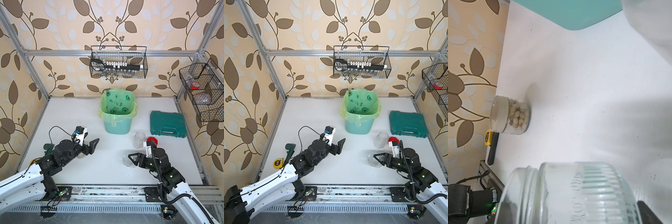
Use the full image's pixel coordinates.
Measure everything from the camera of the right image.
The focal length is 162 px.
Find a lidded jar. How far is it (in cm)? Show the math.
Location: (510, 114)
Edge pixels: (507, 133), (512, 99)
Size in pixels = sqrt((512 - 507)^2 + (133 - 99)^2) = 34 px
Actual size ≈ 7.5 cm
Distance from the camera = focal length * actual size / size in pixels = 162 * 7.5 / 34 = 35.7 cm
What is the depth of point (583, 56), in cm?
25.8
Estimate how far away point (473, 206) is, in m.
0.428
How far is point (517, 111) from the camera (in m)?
0.375
